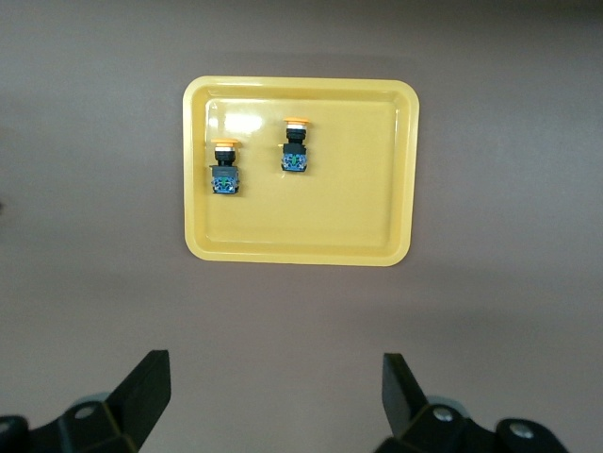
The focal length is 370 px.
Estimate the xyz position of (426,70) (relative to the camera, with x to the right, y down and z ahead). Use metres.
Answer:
(0.179, -0.230, 0.530)

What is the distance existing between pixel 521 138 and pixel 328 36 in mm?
323

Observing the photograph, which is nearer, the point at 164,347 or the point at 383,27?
the point at 383,27

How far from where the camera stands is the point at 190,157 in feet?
1.75

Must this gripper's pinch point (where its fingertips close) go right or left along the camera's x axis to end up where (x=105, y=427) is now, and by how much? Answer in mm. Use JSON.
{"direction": "left", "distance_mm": 45}

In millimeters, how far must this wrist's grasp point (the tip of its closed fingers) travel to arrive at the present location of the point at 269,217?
412

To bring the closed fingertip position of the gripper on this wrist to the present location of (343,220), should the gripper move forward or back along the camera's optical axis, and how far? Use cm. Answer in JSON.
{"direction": "forward", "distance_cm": 40.1}

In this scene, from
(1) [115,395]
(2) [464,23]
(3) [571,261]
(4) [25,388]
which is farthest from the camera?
(4) [25,388]

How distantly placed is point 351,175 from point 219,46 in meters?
0.27

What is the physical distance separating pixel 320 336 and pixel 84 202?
43.1 cm

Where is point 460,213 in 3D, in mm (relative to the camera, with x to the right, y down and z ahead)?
(239, -22, 555)

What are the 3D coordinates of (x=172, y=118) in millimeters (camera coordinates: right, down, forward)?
(-199, -166, 551)

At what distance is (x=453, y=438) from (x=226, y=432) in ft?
2.03

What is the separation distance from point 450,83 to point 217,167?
0.36 metres

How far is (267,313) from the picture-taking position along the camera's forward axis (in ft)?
1.92

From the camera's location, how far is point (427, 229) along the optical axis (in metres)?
0.56

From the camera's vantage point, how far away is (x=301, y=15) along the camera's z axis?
52.5 centimetres

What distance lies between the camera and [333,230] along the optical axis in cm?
56.7

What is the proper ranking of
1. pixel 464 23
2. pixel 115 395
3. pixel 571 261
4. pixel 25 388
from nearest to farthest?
pixel 115 395 < pixel 464 23 < pixel 571 261 < pixel 25 388

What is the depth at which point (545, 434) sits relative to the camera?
0.10 metres

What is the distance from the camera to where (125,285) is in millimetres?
587

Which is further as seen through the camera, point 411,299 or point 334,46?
point 411,299

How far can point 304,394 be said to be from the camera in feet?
1.97

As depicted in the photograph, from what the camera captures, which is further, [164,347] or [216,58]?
[164,347]

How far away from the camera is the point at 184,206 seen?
0.57m

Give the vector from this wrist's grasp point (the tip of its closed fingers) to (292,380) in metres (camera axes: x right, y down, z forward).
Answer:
(-0.008, 0.191, 0.434)

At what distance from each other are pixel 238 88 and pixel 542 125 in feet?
1.48
